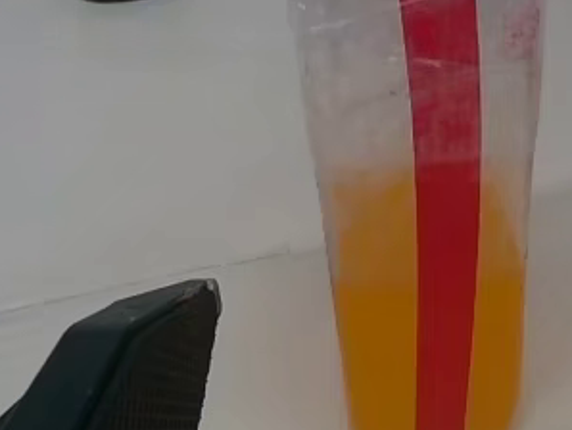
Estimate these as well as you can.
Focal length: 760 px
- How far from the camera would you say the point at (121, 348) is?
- 7.7 centimetres
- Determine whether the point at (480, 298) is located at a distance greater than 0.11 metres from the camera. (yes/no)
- Yes
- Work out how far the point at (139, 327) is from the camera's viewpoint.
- 8.2 centimetres
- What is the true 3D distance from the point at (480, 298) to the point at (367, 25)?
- 6.1 centimetres
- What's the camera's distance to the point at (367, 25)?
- 12.5 centimetres
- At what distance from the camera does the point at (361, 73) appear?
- 12.9 centimetres
